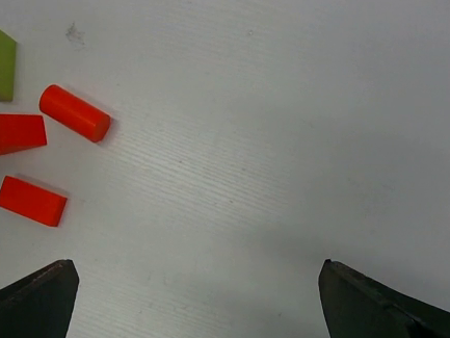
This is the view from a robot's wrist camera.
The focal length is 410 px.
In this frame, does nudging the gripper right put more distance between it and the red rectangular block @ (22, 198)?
Yes
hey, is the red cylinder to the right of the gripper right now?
No
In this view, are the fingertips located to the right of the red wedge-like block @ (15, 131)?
Yes
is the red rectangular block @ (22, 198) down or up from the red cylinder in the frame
Down
